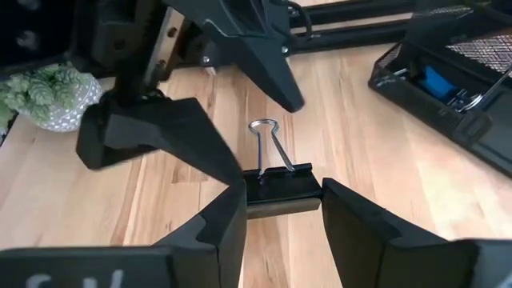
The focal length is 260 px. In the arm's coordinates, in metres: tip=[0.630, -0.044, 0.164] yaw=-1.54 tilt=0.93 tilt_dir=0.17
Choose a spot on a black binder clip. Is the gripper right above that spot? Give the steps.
Black binder clip: pixel (278, 189)
Going straight down, the gripper lands at: (285, 188)
Error right in the picture ≈ -0.003 m
Error up in the picture ≈ 0.000 m
Picture right, in the arm's axes = (cos(yaw), sin(yaw)) = (cos(-1.54), sin(-1.54)) = (0.031, -1.000)
Picture up, in the arm's axes = (-sin(yaw), cos(yaw)) = (1.000, 0.031)
Move = error right × picture right + error up × picture up = -0.003 × (0.031, -1.000) + 0.000 × (1.000, 0.031) = (0.000, 0.003) m
Target = tip + move = (0.630, -0.044) + (0.000, 0.003) = (0.630, -0.041) m
Length of the move = √(0.000² + 0.003²) = 0.003 m
Lined up (within 0.02 m)? 0.003 < 0.02, so yes
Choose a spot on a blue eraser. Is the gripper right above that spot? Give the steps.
Blue eraser: pixel (439, 81)
Going straight down, the gripper lands at: (285, 188)
Error right in the picture ≈ 0.153 m
Error up in the picture ≈ 0.152 m
Picture right, in the arm's axes = (cos(yaw), sin(yaw)) = (cos(-1.54), sin(-1.54)) = (0.031, -1.000)
Picture up, in the arm's axes = (-sin(yaw), cos(yaw)) = (1.000, 0.031)
Move = error right × picture right + error up × picture up = 0.153 × (0.031, -1.000) + 0.152 × (1.000, 0.031) = (0.157, -0.148) m
Target = tip + move = (0.630, -0.044) + (0.157, -0.148) = (0.787, -0.192) m
Length of the move = √(0.157² + (-0.148)²) = 0.216 m
Lined up (within 0.02 m)? 0.216 ≥ 0.02, so no
